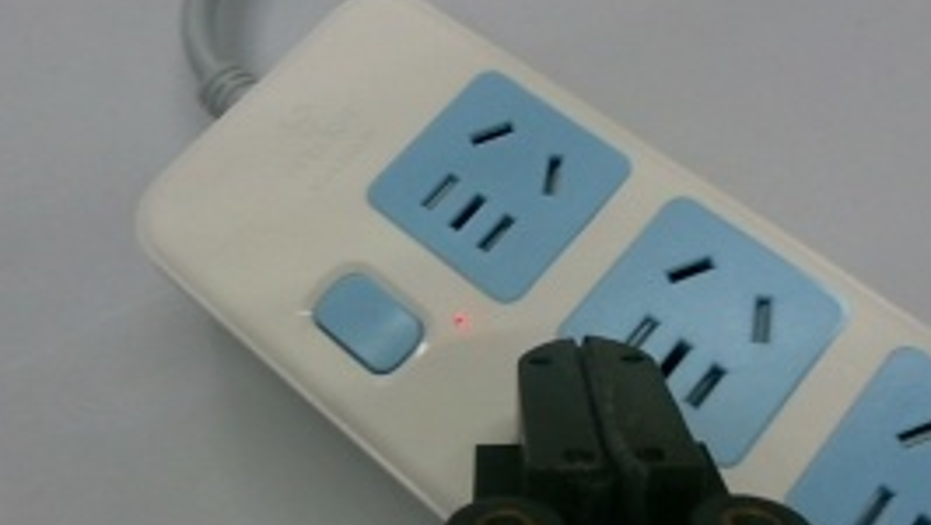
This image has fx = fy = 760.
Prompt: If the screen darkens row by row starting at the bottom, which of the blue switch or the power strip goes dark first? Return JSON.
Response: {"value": "the blue switch"}

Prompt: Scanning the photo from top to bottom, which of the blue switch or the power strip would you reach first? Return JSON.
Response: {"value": "the power strip"}

